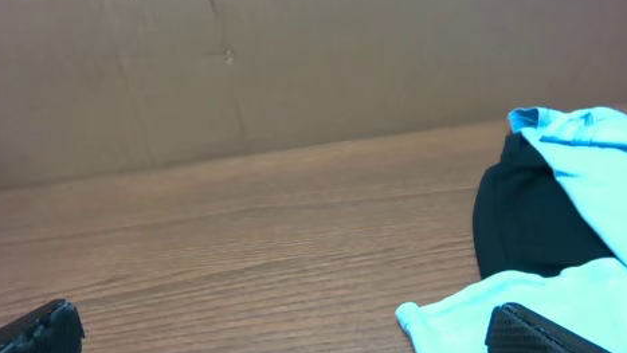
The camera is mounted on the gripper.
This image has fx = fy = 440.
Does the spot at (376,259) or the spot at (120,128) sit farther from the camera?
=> Looks like the spot at (120,128).
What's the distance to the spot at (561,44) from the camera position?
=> The depth is 23.6 in.
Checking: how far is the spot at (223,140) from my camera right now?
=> It's 25.3 in away.
